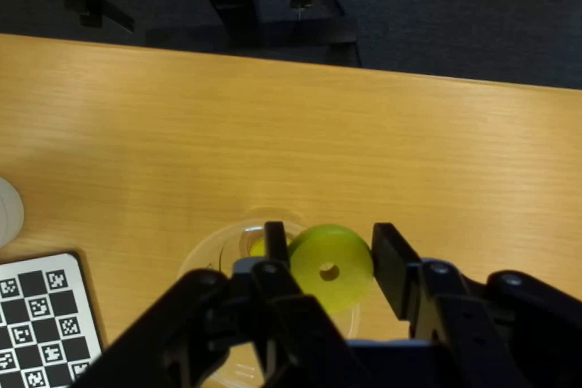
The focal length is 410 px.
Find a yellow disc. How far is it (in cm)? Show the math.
Location: (332, 265)
Opposite edges: (301, 233), (362, 294)
Size in the image = sqrt((362 - 301)^2 + (294 - 233)^2) = 86 px
Real size ≈ 3.5 cm
Depth = focal length * real size / size in the image = 410 * 3.5 / 86 = 16.7 cm
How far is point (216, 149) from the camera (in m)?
0.30
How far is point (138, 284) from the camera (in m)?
0.33
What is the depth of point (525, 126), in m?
0.28
